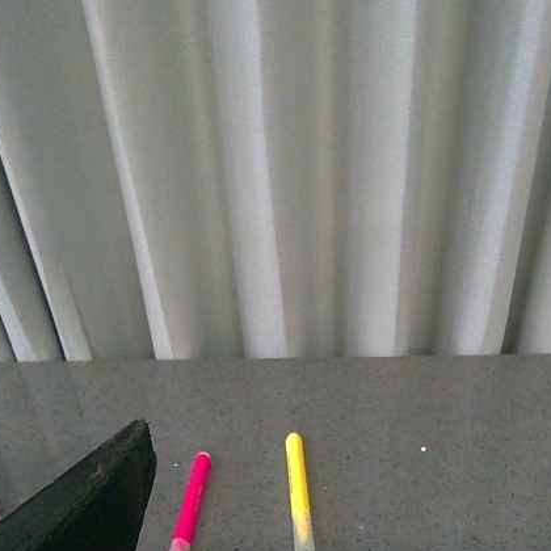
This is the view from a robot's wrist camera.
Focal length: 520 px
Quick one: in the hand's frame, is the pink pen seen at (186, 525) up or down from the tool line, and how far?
284 mm down
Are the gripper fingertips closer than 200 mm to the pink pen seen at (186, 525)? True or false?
False
